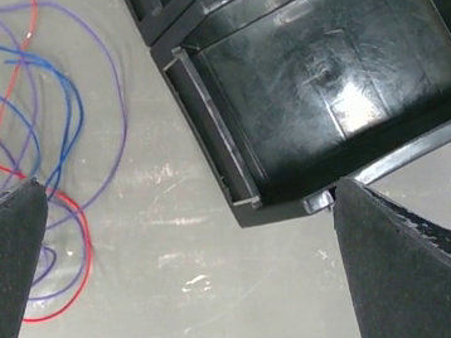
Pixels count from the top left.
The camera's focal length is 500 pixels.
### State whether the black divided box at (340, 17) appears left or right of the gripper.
The answer is right.

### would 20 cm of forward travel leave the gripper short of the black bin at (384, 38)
no

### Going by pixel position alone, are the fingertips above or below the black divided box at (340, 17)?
In the picture, the fingertips are below the black divided box at (340, 17).

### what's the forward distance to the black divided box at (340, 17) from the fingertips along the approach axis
Estimated 17.1 cm.

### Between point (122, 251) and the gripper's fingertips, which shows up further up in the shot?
The gripper's fingertips are further up in the shot.

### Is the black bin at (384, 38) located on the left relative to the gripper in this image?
no

